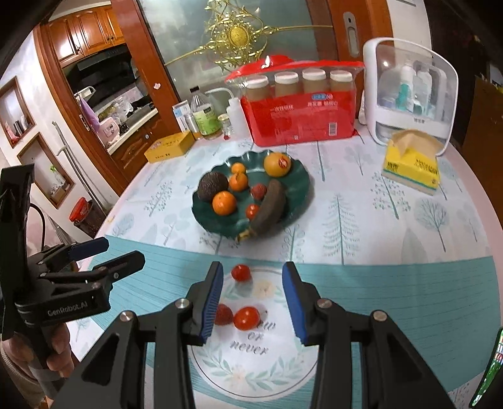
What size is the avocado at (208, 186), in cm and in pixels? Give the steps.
Real size ≈ 6.8 cm
Endpoints: (197, 195), (224, 175)
Size in pixels = sqrt((224 - 197)^2 + (195 - 175)^2) = 34 px
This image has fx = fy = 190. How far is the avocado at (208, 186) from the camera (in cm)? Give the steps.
Depth = focal length * real size / size in pixels = 190 * 6.8 / 34 = 38.0 cm
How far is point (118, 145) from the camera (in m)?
1.125
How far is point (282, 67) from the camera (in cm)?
33.2
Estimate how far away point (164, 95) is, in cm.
59.4
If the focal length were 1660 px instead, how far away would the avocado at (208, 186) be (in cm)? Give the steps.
Depth = focal length * real size / size in pixels = 1660 * 6.8 / 34 = 332.0 cm
